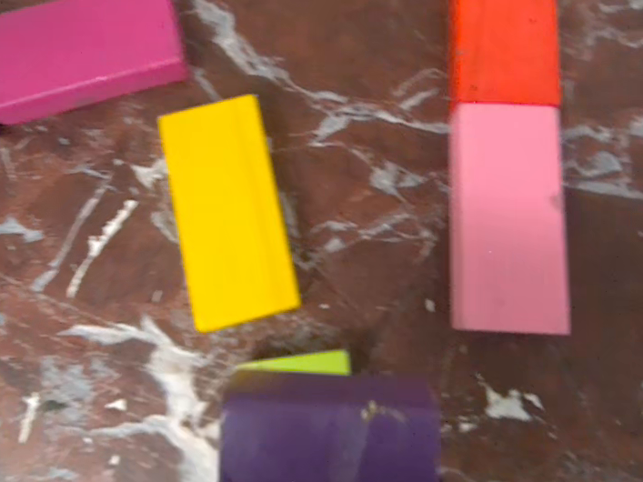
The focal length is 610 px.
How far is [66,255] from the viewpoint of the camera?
187mm

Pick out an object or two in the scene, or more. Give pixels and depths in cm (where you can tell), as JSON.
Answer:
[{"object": "pink bar", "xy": [508, 218], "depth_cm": 17.2}, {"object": "yellow bar", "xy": [231, 211], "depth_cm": 17.4}, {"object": "magenta bar", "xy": [77, 46], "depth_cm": 17.9}, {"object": "purple cube", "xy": [329, 466], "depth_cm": 9.0}, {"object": "lime green bar", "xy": [296, 364]}]

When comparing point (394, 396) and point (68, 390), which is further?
point (68, 390)

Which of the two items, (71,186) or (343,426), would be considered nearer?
(343,426)

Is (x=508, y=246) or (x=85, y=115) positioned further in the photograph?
(x=85, y=115)

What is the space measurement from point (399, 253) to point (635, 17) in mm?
106

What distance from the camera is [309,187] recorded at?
0.189 m

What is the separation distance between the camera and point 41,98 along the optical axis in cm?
17.9

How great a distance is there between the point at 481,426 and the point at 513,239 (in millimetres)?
50

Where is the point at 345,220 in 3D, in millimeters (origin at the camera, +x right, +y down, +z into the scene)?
(7, -7, 187)

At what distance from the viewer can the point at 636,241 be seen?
0.186 metres

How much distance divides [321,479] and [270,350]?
0.095 m

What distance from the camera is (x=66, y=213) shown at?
0.188m

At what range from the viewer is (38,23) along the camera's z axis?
180 mm

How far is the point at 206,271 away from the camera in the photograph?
172mm

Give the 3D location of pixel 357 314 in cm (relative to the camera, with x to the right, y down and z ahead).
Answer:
(1.0, 1.9, 18.4)

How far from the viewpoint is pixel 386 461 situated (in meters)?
0.089

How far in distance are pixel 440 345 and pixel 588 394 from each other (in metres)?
0.044
